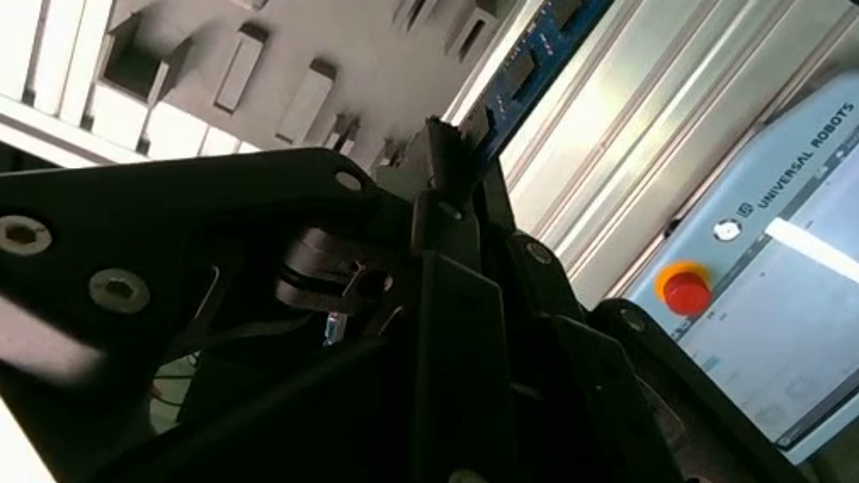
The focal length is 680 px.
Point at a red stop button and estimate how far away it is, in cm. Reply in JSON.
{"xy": [686, 291], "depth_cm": 44.9}
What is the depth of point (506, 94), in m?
0.15
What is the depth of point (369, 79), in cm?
42.5
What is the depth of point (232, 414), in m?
0.07
